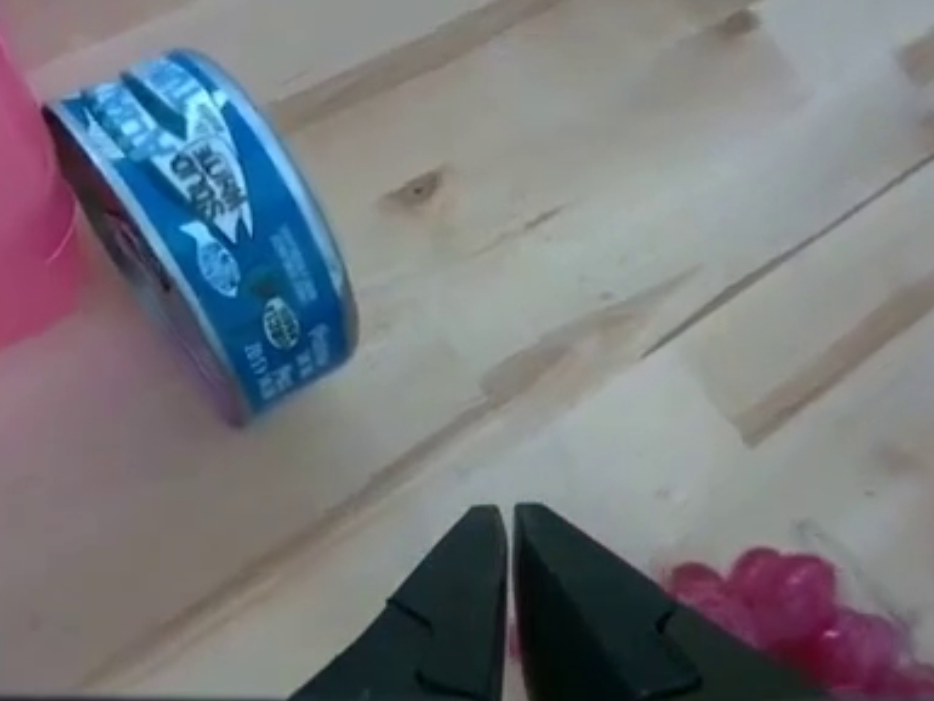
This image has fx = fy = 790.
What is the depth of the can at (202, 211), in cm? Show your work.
Physical size ≈ 7.4 cm
Edges: (121, 75), (307, 385)
Size in the image = √((307 − 121)² + (385 − 75)²) = 362 px
Distance from the camera = focal length × physical size ÷ size in the image = 790 × 7.4 ÷ 362 = 16.1 cm
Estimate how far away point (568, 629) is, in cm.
7.8
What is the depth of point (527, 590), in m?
0.093
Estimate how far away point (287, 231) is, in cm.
15.6
